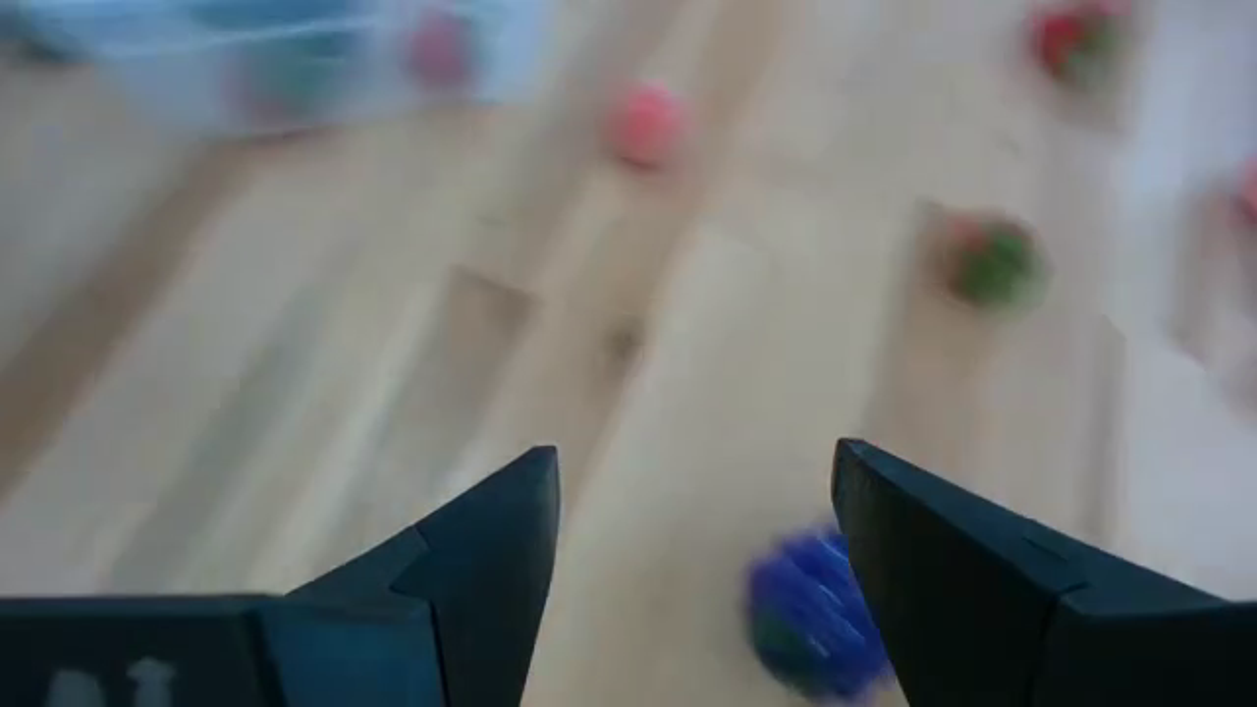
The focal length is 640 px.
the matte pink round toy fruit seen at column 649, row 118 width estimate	1.2 in
